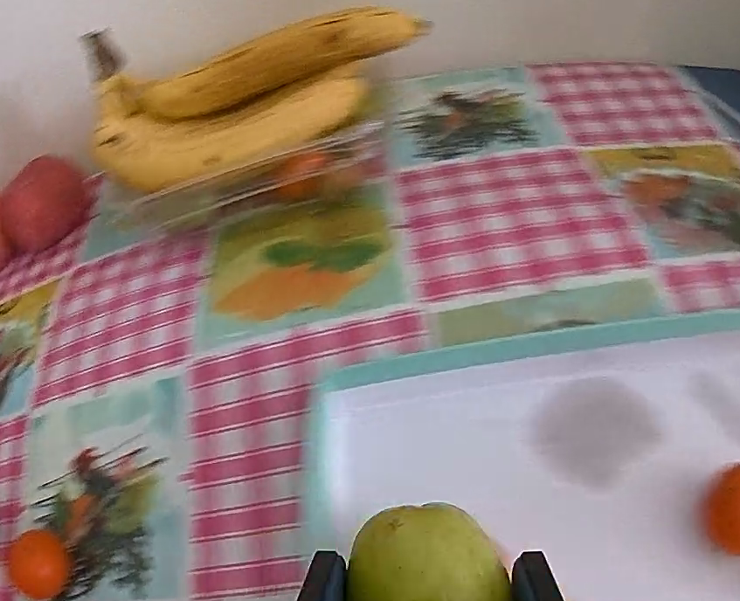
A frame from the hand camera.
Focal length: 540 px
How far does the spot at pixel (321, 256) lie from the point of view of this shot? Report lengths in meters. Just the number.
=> 0.305
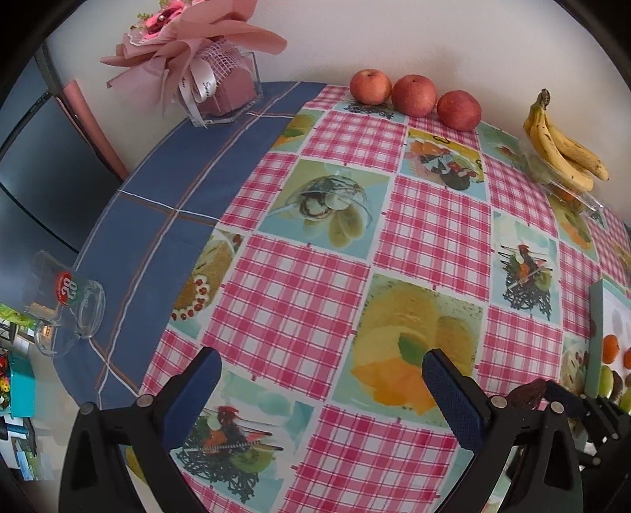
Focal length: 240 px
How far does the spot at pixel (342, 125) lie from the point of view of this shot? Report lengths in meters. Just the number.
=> 0.302
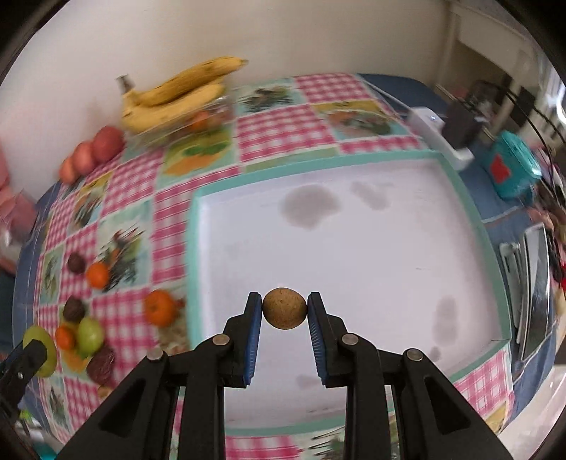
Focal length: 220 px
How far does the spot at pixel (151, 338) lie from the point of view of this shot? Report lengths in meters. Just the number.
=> 0.185
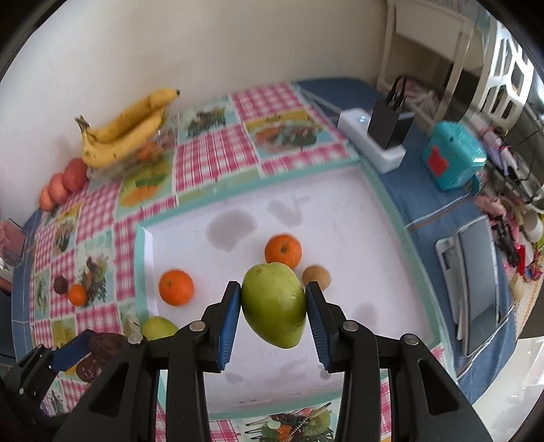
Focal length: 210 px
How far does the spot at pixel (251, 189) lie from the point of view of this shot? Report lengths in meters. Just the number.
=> 0.237
